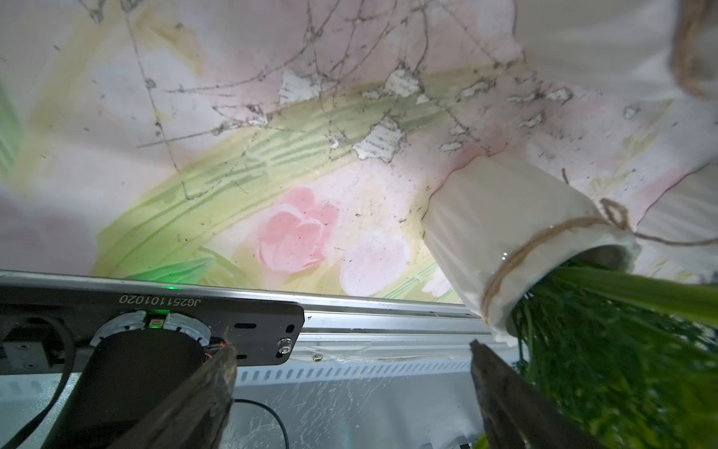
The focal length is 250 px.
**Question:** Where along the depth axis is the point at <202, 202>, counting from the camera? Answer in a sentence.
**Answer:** The point at <202, 202> is at a depth of 0.140 metres.

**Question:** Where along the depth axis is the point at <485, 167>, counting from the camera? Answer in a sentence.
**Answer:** The point at <485, 167> is at a depth of 0.159 metres.

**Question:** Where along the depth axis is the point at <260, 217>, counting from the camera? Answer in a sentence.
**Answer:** The point at <260, 217> is at a depth of 0.154 metres.

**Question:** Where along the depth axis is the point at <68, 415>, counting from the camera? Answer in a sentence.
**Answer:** The point at <68, 415> is at a depth of 0.139 metres.

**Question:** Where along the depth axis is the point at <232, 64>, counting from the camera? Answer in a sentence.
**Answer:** The point at <232, 64> is at a depth of 0.109 metres.

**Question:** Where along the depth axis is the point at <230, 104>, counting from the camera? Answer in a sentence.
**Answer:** The point at <230, 104> is at a depth of 0.118 metres.

